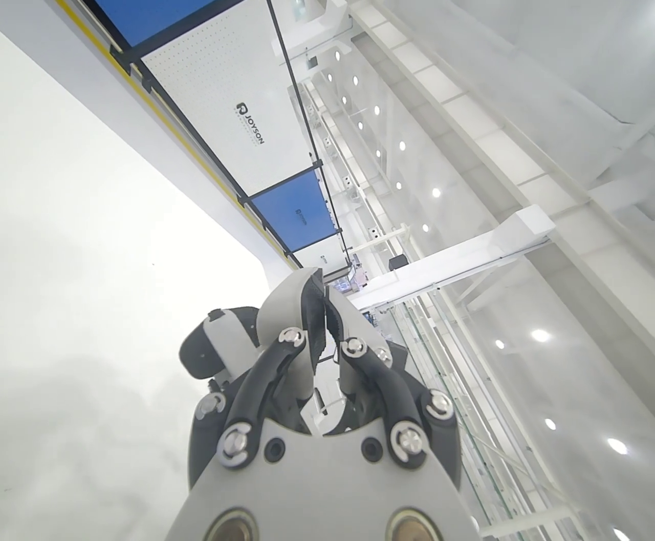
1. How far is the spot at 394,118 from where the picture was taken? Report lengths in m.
Somewhere near 5.103 meters.
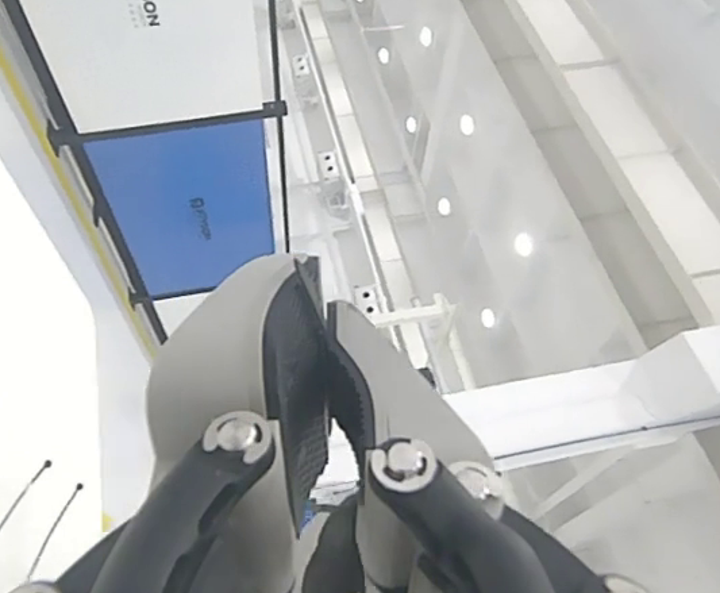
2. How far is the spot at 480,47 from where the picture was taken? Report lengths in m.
Somewhere near 5.639 meters.
